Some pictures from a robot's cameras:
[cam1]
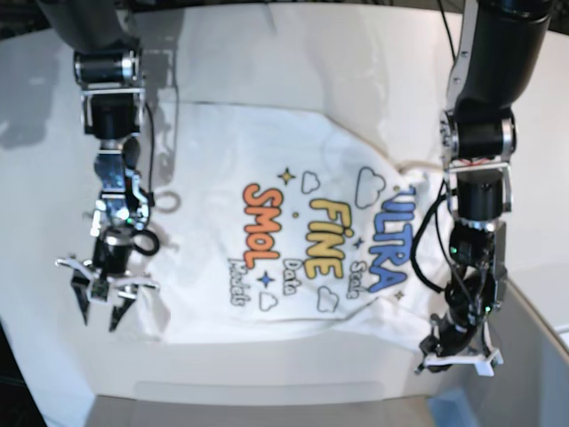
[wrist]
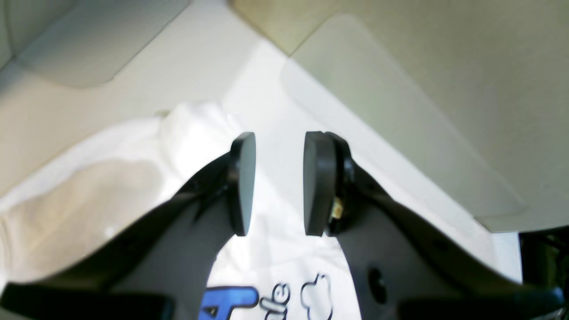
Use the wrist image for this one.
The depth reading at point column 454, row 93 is 13.0 inches.
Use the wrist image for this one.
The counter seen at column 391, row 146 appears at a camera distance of 17.4 inches.
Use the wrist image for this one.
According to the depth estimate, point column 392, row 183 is 17.3 inches from the camera.
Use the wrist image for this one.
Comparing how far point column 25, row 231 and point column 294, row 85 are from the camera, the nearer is point column 25, row 231.
